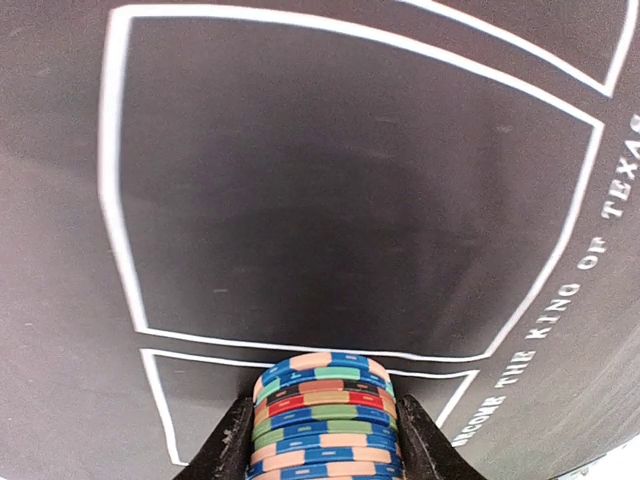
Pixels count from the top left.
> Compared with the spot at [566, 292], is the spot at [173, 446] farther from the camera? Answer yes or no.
yes
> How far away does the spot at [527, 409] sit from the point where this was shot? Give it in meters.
0.114 m
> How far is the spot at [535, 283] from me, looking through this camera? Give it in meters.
0.075 m
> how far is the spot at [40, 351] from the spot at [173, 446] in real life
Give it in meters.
0.059 m
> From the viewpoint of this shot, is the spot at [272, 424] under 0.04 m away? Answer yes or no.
no
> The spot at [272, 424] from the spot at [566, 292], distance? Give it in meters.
0.086 m
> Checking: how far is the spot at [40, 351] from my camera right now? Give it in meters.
0.073 m
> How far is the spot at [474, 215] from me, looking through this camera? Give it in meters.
0.063 m
